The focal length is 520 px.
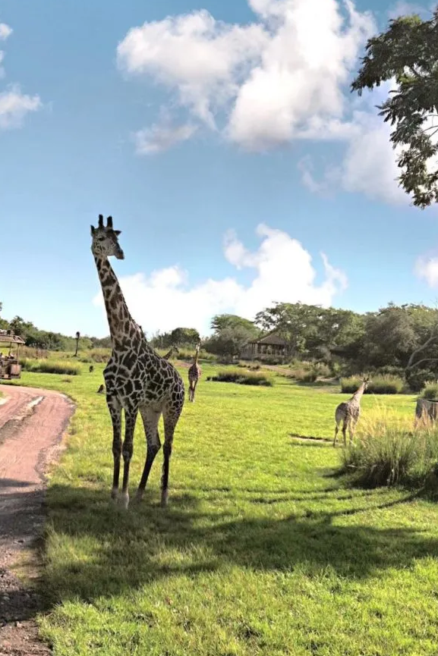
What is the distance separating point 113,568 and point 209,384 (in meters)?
30.8

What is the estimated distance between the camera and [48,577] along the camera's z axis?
436 centimetres

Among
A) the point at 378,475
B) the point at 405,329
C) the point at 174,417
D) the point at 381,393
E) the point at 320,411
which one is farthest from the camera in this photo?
the point at 405,329

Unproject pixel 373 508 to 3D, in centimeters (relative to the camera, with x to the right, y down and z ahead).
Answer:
(226, 265, 753)

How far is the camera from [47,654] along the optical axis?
3.32 m

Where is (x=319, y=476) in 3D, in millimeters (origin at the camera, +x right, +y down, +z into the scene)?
(1867, 2782, 9618)

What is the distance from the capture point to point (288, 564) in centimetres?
503

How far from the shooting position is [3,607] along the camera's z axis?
3920mm

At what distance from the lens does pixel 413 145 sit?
1051 cm

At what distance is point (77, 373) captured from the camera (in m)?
36.9

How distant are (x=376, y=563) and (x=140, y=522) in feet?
8.80

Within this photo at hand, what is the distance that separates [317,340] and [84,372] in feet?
153

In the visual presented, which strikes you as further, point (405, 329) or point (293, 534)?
point (405, 329)

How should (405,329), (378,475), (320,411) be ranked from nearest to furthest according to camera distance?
(378,475)
(320,411)
(405,329)

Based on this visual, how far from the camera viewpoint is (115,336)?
278 inches

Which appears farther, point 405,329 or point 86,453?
point 405,329

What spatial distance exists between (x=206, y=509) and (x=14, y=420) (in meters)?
8.54

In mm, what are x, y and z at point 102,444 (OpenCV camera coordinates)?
(-2521, 2512, 11113)

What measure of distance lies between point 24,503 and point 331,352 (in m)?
62.4

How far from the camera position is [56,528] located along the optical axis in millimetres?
5618

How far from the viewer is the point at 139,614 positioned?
3847 millimetres

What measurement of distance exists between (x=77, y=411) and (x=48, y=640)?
13.7 m

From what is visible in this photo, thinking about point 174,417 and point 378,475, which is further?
point 378,475
